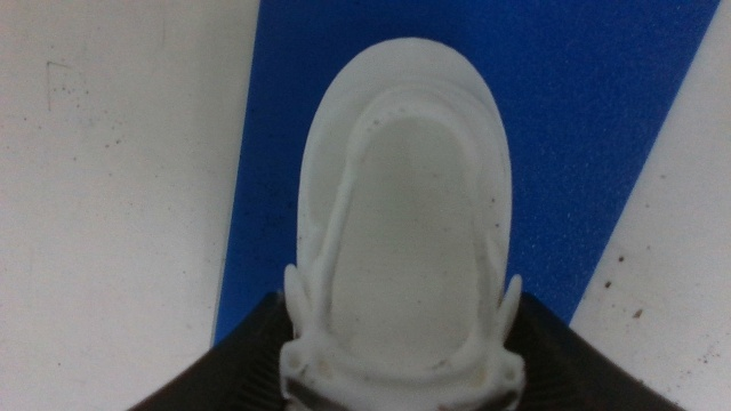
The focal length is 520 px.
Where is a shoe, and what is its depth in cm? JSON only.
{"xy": [402, 312], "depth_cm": 11.5}
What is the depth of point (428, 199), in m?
0.12
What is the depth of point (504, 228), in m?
0.14
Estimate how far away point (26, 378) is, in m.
0.19
